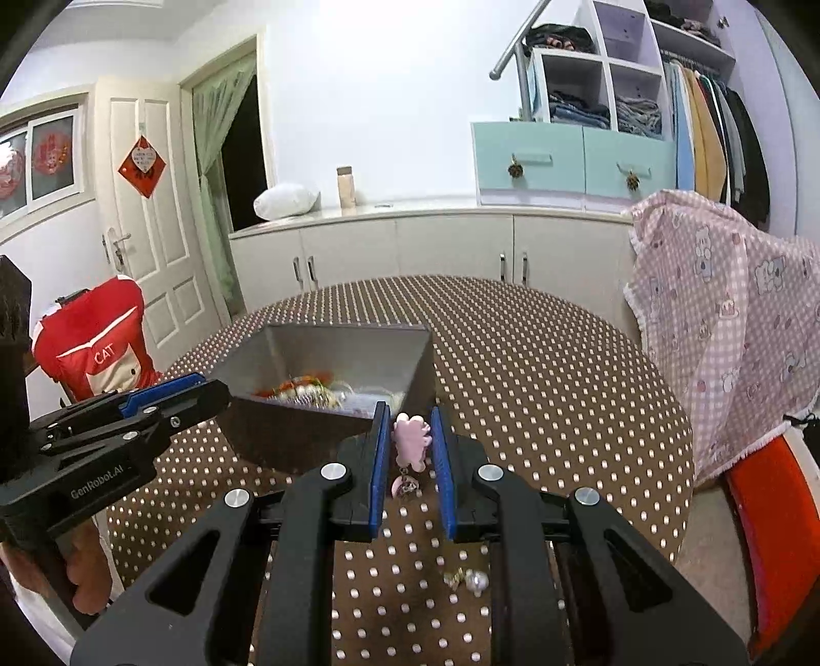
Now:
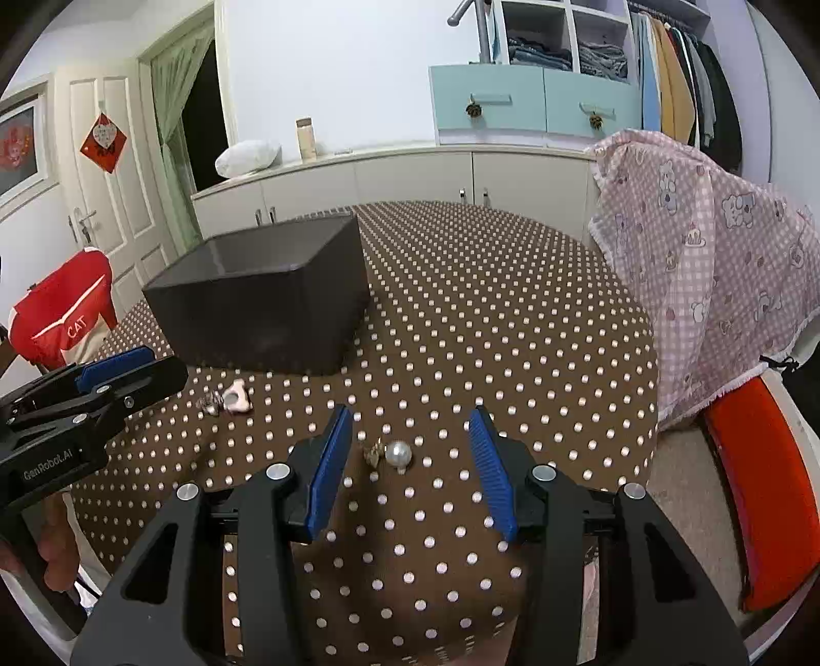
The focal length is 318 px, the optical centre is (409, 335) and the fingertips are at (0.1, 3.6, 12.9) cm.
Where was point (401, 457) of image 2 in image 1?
[480, 586]
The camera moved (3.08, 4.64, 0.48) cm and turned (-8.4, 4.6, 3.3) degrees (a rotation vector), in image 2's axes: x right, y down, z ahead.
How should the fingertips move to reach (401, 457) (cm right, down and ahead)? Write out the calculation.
Match in image 1: (480, 586)
Lens distortion: too large to triangulate
Depth by eye: about 12.3 cm
Right of the camera: about -0.3 cm
Down from the camera: about 5.0 cm
Offset = (right, down, depth) - fingertips = (-0.3, 5.0, 12.3) - (0.1, 3.6, 12.9) = (-0.4, 1.4, -0.6) cm
Is that point where the fingertips would close? maybe
